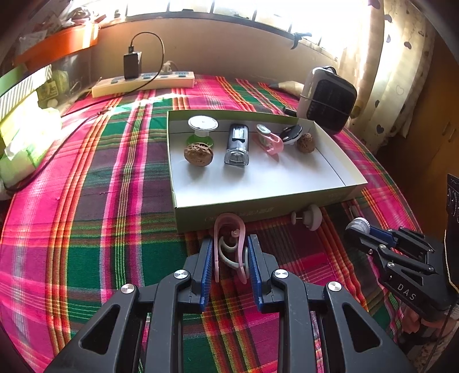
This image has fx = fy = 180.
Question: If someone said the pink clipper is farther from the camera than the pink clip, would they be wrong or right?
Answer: Right.

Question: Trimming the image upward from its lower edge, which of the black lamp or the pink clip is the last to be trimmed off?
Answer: The black lamp.

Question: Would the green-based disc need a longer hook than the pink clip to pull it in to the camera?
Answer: Yes.

